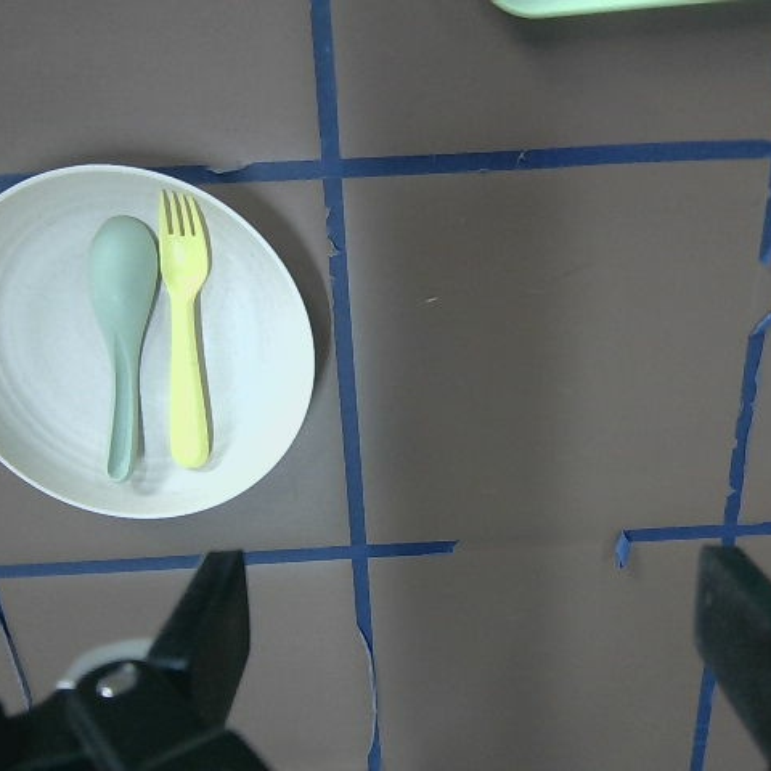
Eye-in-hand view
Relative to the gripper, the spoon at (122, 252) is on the left.
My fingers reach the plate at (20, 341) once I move 24.0 cm left, 0.7 cm up and 26.4 cm forward.
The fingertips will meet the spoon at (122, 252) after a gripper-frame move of 17.3 cm left, 5.6 cm up and 25.3 cm forward.
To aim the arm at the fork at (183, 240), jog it 13.8 cm left and 6.3 cm up.
